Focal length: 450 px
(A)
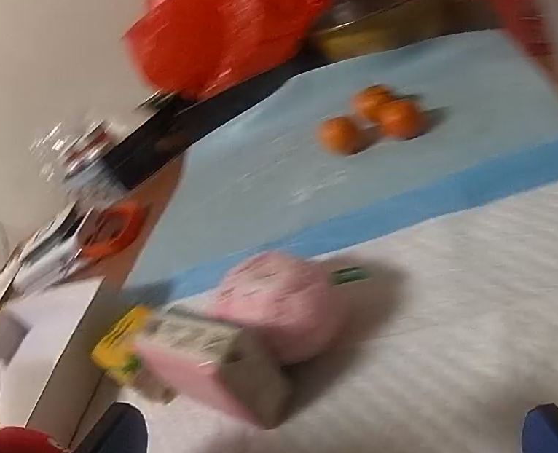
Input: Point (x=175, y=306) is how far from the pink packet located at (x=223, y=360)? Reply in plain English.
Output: The pink packet located at (x=223, y=360) and point (x=175, y=306) sit about 157 mm from each other.
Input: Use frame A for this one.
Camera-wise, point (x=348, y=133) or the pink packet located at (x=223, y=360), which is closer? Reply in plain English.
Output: Of point (x=348, y=133) and the pink packet located at (x=223, y=360), the lower depth value goes to the pink packet located at (x=223, y=360).
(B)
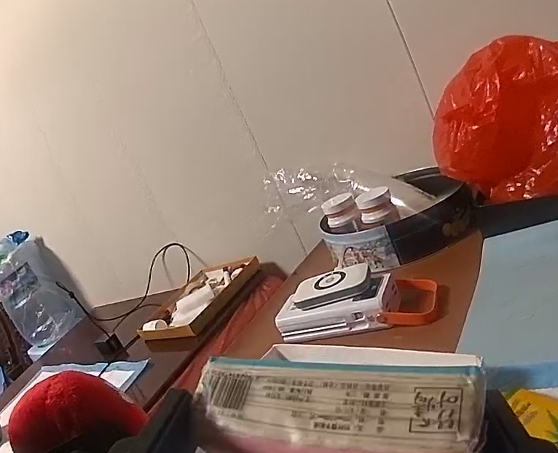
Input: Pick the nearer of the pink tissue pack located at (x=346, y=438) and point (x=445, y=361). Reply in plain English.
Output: Comparing the pink tissue pack located at (x=346, y=438) with point (x=445, y=361), the nearer to the camera is the pink tissue pack located at (x=346, y=438).
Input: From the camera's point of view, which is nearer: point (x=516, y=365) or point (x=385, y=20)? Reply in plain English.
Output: In the comparison between point (x=516, y=365) and point (x=385, y=20), the closer to the camera is point (x=516, y=365).
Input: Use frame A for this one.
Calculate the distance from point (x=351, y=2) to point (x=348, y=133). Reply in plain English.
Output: Between point (x=351, y=2) and point (x=348, y=133), the distance is 301 mm.
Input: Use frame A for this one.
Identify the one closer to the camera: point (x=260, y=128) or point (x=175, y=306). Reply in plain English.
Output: Checking point (x=260, y=128) against point (x=175, y=306), the one with less depth is point (x=175, y=306).
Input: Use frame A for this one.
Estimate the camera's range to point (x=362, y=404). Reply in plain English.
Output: From where the picture was taken, point (x=362, y=404) is about 180 mm away.
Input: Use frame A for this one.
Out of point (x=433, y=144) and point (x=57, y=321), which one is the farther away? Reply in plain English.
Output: When point (x=433, y=144) and point (x=57, y=321) are compared by camera distance, the farther is point (x=57, y=321).
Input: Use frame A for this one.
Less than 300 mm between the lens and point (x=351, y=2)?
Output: No
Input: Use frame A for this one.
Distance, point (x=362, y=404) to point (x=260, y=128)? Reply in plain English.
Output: Between point (x=362, y=404) and point (x=260, y=128), the distance is 367 mm.
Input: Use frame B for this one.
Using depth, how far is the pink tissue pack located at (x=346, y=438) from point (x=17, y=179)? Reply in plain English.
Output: Straight-line distance, the pink tissue pack located at (x=346, y=438) to point (x=17, y=179): 1844 mm.
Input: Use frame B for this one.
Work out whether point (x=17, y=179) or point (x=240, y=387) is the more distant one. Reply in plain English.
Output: Of point (x=17, y=179) and point (x=240, y=387), the more remote from the camera is point (x=17, y=179).
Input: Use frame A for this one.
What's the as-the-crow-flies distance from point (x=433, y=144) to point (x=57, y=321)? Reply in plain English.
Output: Measured point to point, point (x=433, y=144) and point (x=57, y=321) are 387 mm apart.
